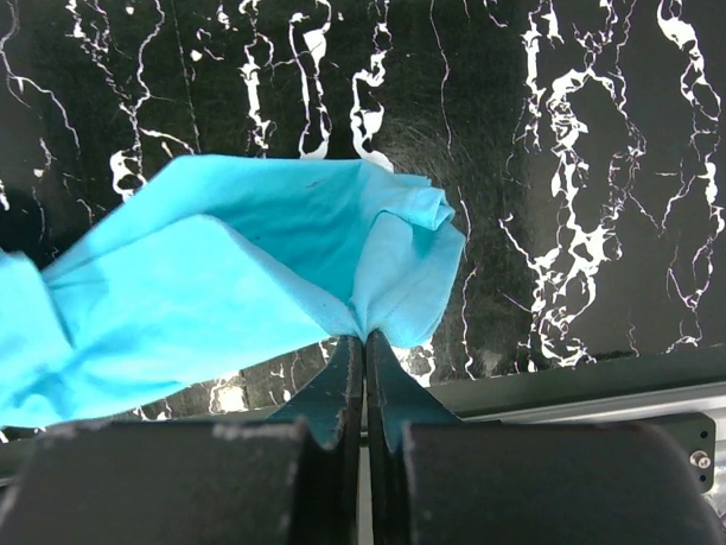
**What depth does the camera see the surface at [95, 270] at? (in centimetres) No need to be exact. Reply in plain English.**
31 centimeters.

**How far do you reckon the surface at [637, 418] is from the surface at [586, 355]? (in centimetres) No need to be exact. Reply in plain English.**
That's roughly 7 centimeters.

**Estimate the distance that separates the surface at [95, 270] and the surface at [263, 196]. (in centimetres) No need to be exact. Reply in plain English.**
About 12 centimeters apart.

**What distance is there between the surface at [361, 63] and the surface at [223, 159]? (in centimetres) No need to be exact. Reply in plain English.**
Roughly 11 centimeters.

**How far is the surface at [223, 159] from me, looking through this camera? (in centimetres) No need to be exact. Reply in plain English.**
Looks like 31 centimeters.

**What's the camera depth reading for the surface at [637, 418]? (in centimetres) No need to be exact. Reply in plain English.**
Estimated at 37 centimeters.

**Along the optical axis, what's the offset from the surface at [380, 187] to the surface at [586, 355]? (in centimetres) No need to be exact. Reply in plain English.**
Around 5 centimeters deeper.

